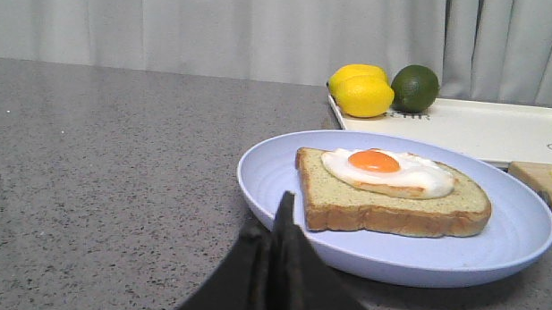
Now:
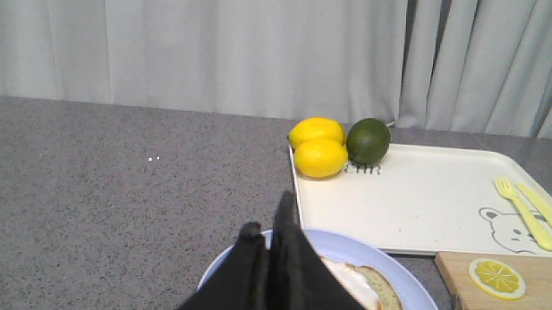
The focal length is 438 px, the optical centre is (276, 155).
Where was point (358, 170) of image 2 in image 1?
[405, 116]
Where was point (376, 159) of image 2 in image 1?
[424, 104]
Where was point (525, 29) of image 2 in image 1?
out of view
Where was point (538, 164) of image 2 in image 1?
out of view
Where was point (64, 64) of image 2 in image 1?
[99, 28]
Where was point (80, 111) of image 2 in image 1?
[113, 74]
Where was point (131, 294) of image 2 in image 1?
[165, 181]
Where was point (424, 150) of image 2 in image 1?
[474, 106]
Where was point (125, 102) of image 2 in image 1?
[158, 69]
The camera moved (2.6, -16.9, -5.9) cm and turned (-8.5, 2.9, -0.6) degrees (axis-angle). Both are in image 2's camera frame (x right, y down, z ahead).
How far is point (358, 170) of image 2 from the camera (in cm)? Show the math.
In image 1: (405, 116)
Lens distortion: small
With the camera's turn undone = (405, 116) rotated by (8.5, -2.9, 0.6) degrees = (385, 51)
Parallax in y = 51 - 170 = -119 px
Pixels from centre = 51 - 155 = -104 px
Depth = (focal length * move down - pixels from centre * move ahead) / parallax = (438 * (-16.9) - (-104) * (-5.9)) / (-119) = (-7402.2 - 613.6) / (-119) = -8015.8 / (-119) = 67.4 cm
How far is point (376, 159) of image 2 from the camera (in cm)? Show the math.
In image 1: (424, 104)
Lens distortion: small
With the camera's turn undone = (424, 104) rotated by (8.5, -2.9, 0.6) degrees = (404, 39)
Parallax in y = 39 - 159 = -120 px
Pixels from centre = 39 - 155 = -116 px
Depth = (focal length * move down - pixels from centre * move ahead) / parallax = (438 * (-16.9) - (-116) * (-5.9)) / (-120) = (-7402.2 - 684.4) / (-120) = -8086.6 / (-120) = 67.4 cm
